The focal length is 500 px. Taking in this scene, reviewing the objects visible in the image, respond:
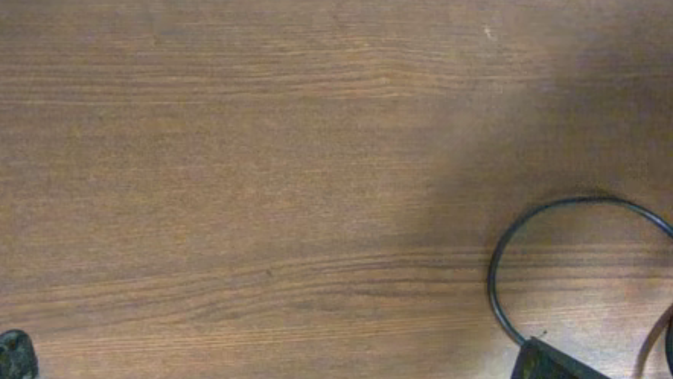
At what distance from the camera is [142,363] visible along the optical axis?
1.111ft

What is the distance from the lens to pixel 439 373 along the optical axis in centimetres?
37.8

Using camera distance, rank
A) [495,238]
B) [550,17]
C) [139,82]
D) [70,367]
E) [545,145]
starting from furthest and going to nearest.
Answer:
[550,17], [545,145], [495,238], [139,82], [70,367]

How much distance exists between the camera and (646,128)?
18.08 inches

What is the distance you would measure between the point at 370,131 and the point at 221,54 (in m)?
0.14

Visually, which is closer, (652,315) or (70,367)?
(70,367)

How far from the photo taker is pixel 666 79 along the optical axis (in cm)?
47.5

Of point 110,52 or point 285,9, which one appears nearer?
point 110,52

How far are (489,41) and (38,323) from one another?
42.9 centimetres

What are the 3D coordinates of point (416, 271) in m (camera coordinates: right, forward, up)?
(0.061, 0.391, -0.064)

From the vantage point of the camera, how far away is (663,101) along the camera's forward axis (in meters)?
0.47

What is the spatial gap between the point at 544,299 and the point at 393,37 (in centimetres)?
24.7

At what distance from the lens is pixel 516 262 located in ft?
1.34

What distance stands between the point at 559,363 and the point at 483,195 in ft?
1.11

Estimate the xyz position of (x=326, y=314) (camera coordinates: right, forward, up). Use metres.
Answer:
(-0.008, 0.371, -0.093)

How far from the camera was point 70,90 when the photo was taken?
1.215ft

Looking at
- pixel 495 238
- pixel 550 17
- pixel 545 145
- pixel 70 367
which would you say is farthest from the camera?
pixel 550 17

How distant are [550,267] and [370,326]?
0.15m

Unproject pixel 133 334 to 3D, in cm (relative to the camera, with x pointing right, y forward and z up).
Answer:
(-14.6, 34.2, -10.4)

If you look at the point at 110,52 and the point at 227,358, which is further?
the point at 110,52

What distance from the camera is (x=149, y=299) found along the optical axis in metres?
0.35

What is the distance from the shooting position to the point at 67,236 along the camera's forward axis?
1.137 feet
